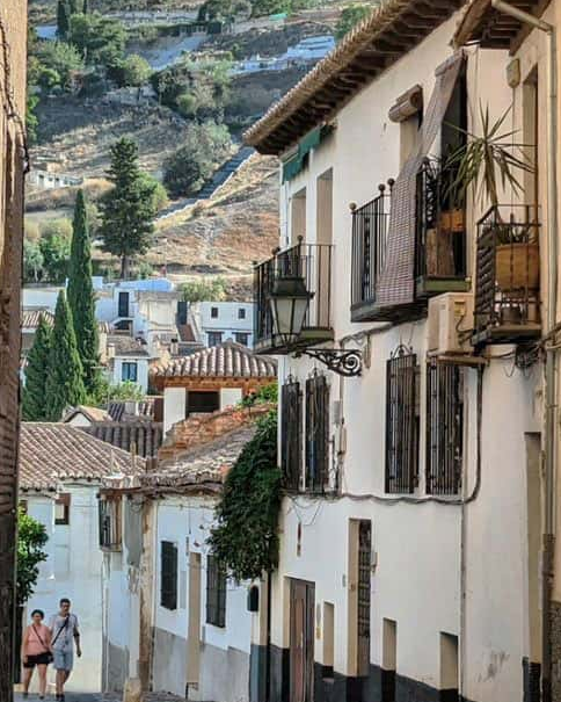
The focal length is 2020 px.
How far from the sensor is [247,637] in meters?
30.6

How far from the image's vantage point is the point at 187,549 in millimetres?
34069

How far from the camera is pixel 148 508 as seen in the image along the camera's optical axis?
122 feet

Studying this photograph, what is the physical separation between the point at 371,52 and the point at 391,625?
6.55 metres

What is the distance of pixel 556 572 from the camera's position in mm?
14752

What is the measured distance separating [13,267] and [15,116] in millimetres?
1388

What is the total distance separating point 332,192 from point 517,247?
10960mm

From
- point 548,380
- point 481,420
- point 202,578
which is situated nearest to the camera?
point 548,380

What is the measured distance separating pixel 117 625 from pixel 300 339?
19550mm

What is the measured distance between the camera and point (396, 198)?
2088cm

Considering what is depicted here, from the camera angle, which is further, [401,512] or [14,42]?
[401,512]

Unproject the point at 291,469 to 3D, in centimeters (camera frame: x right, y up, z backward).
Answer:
(16, -167, -2866)

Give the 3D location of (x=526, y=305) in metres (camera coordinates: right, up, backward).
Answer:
(1.95, 0.36, -15.95)

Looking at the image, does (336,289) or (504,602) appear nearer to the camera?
(504,602)

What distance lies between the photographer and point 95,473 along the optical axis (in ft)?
169

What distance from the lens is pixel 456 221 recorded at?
63.3ft

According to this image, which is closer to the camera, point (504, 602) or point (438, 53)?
point (504, 602)

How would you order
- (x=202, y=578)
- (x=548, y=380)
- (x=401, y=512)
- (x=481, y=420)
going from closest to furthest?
(x=548, y=380)
(x=481, y=420)
(x=401, y=512)
(x=202, y=578)

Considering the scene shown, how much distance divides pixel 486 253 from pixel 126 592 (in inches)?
1035

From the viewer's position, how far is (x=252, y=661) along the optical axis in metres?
30.0

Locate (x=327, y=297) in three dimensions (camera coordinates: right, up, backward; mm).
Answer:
(609, 692, -26128)

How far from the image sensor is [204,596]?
3328cm

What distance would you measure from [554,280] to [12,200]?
473 cm
